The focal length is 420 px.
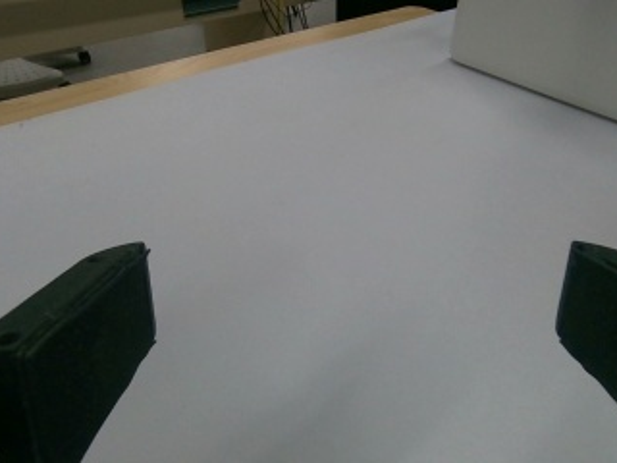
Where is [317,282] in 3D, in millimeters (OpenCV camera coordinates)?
(4, 26, 212)

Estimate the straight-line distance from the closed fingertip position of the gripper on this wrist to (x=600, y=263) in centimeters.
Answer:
5.7

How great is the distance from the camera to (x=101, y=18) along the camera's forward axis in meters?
1.247

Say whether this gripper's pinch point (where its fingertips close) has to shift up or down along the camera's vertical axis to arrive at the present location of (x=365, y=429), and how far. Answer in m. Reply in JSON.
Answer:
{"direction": "down", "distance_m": 0.067}

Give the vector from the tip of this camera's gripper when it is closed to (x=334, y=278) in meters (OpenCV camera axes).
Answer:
(0.003, 0.017, 0.101)

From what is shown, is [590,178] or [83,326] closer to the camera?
[83,326]

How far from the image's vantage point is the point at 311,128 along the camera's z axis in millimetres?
328

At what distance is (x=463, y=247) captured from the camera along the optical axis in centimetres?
23.5

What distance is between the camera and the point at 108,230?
23.5 centimetres

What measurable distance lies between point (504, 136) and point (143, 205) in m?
0.272

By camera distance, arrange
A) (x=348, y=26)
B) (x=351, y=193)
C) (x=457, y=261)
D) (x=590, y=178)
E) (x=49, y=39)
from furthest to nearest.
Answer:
(x=49, y=39), (x=348, y=26), (x=590, y=178), (x=351, y=193), (x=457, y=261)

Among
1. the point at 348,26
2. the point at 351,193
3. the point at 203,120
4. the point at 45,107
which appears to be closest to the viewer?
the point at 351,193

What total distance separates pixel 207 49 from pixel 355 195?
6.796ft

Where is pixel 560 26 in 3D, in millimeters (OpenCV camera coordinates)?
(211, -173, 348)

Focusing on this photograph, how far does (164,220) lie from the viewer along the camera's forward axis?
9.57 inches

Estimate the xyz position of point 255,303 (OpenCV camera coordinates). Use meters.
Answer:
(-0.025, 0.035, 0.200)

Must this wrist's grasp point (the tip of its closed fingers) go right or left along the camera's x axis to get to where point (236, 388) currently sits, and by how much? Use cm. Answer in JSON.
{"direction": "left", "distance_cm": 3.9}

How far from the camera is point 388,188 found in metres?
0.273

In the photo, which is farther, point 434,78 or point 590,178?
point 434,78

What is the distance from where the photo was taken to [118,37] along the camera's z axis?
130.7 centimetres

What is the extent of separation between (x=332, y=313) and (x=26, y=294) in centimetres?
14.8

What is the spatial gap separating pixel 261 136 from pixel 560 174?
217 millimetres

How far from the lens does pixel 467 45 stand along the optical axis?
41.6 centimetres

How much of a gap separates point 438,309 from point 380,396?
0.182ft

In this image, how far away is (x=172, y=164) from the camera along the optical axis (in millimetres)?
285

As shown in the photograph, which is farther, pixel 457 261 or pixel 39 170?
pixel 39 170

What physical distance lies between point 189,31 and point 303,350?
96.22 inches
